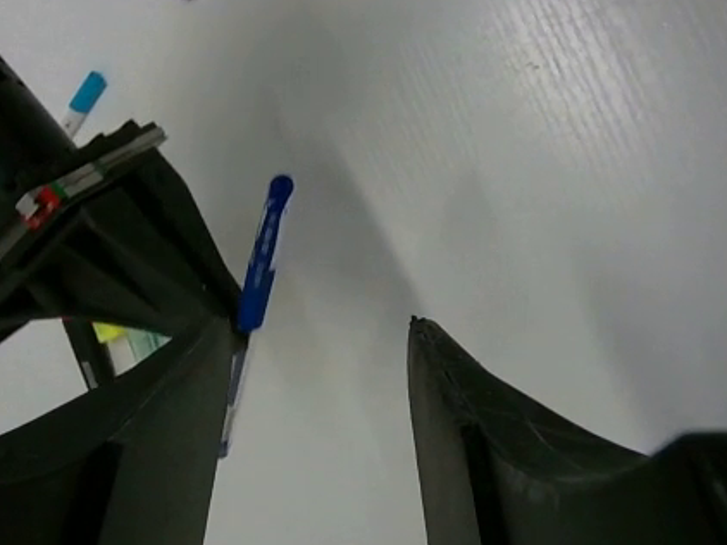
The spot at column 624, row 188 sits 32.0 cm from the camera.
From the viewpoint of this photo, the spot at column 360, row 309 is 39.9 cm away.
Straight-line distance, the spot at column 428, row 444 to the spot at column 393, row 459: 30.1 cm.
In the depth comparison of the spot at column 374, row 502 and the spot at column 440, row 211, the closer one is the spot at column 440, row 211.
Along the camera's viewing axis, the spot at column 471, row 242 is 35.9 cm out.
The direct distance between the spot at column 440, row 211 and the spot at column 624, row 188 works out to 9.3 cm.
